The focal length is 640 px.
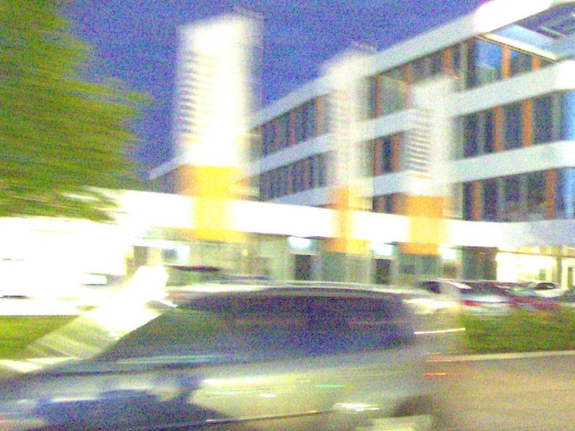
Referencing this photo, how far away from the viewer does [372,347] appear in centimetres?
530

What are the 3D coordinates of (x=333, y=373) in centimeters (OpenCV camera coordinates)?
(36, 121, 508)

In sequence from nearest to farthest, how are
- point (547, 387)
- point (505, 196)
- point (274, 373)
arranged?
point (274, 373)
point (547, 387)
point (505, 196)

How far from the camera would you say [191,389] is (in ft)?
15.4

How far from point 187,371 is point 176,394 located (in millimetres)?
168

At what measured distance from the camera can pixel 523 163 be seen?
30.5 metres

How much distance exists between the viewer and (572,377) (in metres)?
11.2

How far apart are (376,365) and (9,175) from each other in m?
9.89

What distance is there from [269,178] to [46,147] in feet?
139

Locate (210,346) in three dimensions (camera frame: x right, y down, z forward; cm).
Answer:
(-72, 121, 629)

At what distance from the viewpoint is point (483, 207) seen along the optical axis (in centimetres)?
3320

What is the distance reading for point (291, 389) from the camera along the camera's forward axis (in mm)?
4977

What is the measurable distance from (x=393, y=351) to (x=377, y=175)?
35.8 m

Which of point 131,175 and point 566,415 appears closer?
point 566,415

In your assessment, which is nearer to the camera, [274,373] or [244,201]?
[274,373]

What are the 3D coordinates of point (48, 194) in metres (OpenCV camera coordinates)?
(-4.54, -0.34, 13.71)

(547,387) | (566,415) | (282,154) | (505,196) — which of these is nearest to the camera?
(566,415)

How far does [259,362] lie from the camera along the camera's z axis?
16.1ft

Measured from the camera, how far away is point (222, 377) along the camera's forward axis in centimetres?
484

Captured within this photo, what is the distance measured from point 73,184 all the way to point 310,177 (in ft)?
108

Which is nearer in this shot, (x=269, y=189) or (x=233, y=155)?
(x=233, y=155)

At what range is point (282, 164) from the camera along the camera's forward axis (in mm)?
51664

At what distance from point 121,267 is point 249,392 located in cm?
2144
